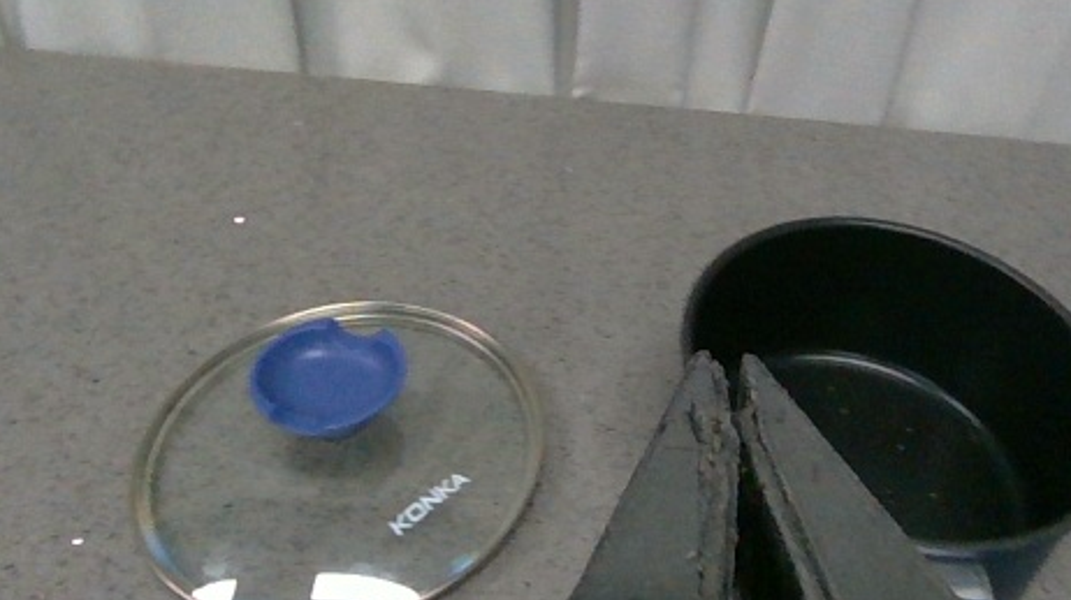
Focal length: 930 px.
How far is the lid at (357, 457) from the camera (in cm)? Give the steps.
Physical size ≈ 16.7 cm
Endpoints: (154, 559), (519, 377)
Size in the image = sqrt((519 - 154)^2 + (559 - 377)^2) = 408 px
Distance from the camera = focal length * physical size / size in the image = 930 * 16.7 / 408 = 38.1 cm
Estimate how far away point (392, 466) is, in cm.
40.1
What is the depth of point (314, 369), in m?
0.379
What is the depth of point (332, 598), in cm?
34.7
